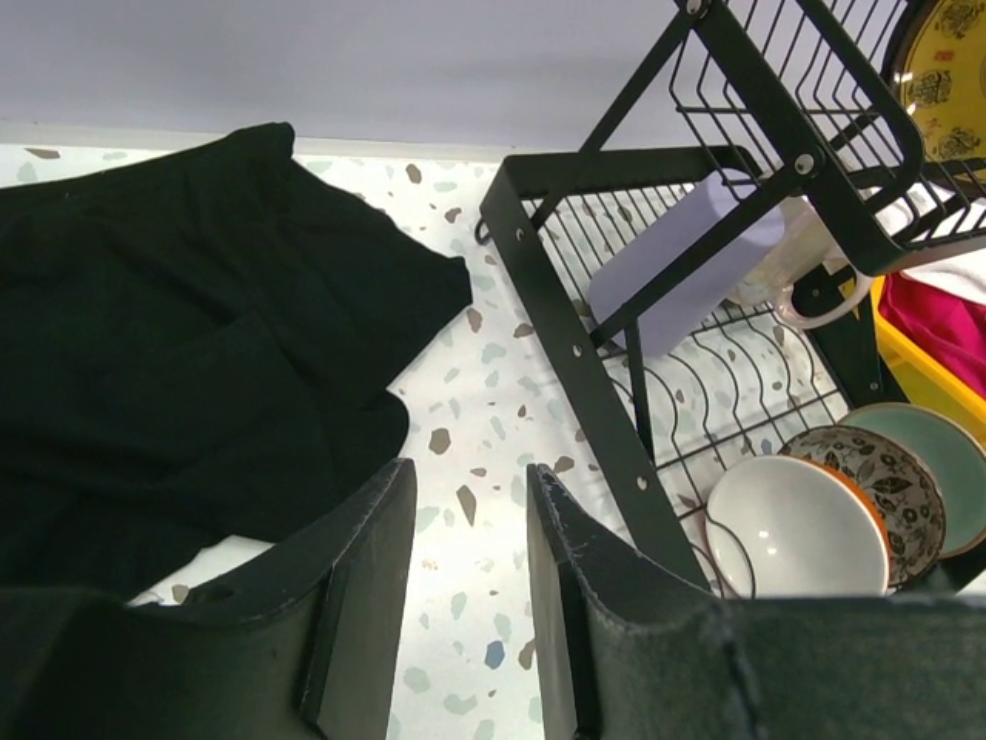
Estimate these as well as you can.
The black cloth at (213, 312): left or right of the hand?
left
I need the approach-axis distance from the fingertips to the dish rack at (775, 88). Answer in cm.
roughly 18.0 cm
gripper has to go right for the patterned bowl at (902, 489)? Return a boolean.
true
